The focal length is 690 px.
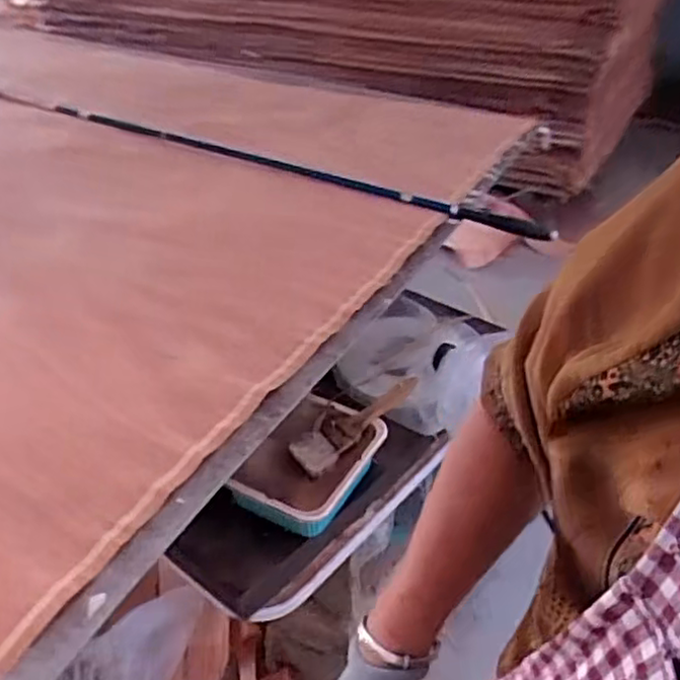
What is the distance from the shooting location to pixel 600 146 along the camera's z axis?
2.71m

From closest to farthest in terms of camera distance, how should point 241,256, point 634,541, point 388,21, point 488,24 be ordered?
1. point 634,541
2. point 241,256
3. point 488,24
4. point 388,21

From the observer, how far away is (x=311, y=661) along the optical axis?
120.9 cm

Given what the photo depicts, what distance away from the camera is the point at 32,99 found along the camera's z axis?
1524mm

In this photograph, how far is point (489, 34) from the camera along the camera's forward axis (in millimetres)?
2261

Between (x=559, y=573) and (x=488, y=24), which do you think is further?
(x=488, y=24)

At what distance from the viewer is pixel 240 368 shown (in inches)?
31.43

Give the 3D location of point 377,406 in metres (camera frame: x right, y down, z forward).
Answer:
(0.047, 0.084, 0.871)

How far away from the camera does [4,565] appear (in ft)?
1.96

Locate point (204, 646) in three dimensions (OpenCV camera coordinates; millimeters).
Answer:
(-249, 561, 1272)

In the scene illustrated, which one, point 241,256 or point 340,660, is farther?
point 340,660

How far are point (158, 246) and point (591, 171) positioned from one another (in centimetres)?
216.5

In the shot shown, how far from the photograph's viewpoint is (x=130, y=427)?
0.72m

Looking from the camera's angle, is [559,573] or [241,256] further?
[241,256]

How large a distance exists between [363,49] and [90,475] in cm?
227.6

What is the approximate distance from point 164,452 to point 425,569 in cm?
33.1

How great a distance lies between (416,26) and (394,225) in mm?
1627

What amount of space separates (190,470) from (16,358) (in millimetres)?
305

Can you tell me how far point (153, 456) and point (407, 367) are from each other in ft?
1.42

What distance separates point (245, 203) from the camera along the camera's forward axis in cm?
109.4

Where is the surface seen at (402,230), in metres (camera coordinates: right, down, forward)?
(0.097, -0.168, 1.064)

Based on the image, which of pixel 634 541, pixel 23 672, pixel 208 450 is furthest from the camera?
pixel 208 450

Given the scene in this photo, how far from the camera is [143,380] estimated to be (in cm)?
77.8
